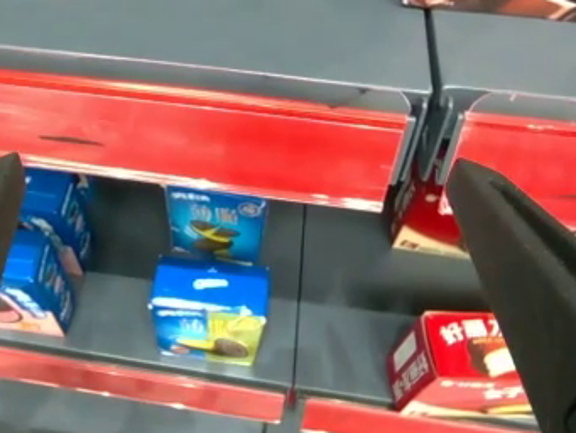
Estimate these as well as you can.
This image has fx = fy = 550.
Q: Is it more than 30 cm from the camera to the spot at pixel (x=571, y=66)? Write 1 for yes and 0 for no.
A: 0
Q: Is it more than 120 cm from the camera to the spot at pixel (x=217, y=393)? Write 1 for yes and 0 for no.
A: 0
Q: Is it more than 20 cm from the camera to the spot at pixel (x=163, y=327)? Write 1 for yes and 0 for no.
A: 1
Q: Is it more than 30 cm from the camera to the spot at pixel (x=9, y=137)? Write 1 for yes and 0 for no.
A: 0
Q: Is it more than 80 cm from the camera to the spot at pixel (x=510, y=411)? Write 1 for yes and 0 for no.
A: 0
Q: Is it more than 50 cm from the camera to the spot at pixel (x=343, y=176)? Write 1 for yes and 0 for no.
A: 0
